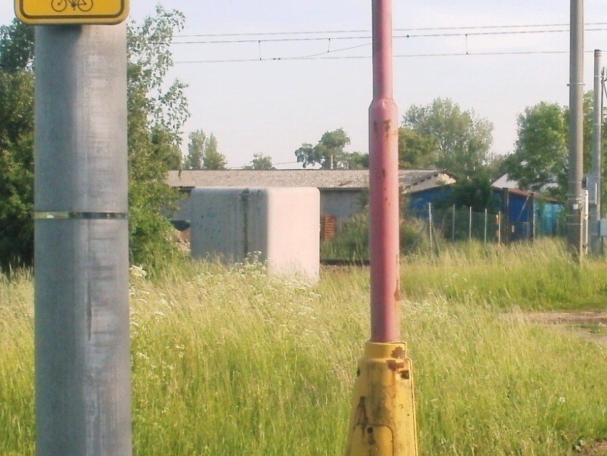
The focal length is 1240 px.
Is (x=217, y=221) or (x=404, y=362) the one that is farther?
(x=217, y=221)

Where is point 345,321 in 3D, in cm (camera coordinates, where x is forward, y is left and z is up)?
(1138, -38, -86)

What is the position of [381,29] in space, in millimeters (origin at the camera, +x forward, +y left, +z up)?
(5850, -367, 932)

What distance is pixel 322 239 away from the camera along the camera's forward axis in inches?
1905

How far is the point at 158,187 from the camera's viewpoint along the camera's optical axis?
27.9m

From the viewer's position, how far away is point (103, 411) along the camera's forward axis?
11.9 feet

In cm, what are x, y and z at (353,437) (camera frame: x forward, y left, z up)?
(567, -23, -96)

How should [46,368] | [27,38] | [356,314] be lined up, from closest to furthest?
[46,368]
[356,314]
[27,38]

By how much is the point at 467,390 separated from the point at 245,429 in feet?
5.86

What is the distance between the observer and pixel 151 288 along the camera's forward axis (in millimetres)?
11706

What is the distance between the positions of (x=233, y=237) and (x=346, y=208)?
4057 cm

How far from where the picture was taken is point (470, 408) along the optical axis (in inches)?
329

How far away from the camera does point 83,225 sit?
3628 mm

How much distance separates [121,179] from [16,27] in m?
30.8

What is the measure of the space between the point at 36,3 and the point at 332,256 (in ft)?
114

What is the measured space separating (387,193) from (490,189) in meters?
49.4

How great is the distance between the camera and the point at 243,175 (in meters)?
74.2

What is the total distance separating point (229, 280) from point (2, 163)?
641 inches

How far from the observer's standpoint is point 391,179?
5.89m

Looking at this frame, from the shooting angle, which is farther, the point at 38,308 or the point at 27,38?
the point at 27,38

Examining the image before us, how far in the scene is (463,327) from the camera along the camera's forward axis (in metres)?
11.3

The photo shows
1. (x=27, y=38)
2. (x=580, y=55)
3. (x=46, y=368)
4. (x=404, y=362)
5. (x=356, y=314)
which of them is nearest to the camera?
(x=46, y=368)

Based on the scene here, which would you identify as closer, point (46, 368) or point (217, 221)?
point (46, 368)
